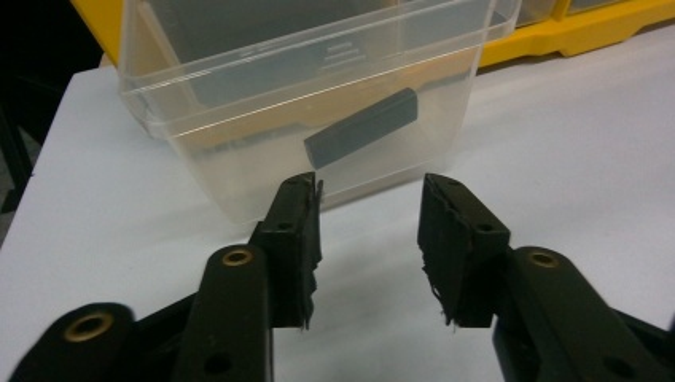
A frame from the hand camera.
**Question:** I'd like the distance from the camera to the dark flat bar at (x=362, y=126).
**Answer:** It's roughly 13.9 cm from the lens.

**Question:** Less than 11 cm from the camera: is that where point (x=190, y=19) is? True or false?
**Answer:** false

**Question:** How far is point (x=597, y=222) from me, looking through this camera?
**Answer:** Its depth is about 16.3 cm.

**Question:** depth from camera for point (x=88, y=145)
**Answer:** That's 23.4 cm.

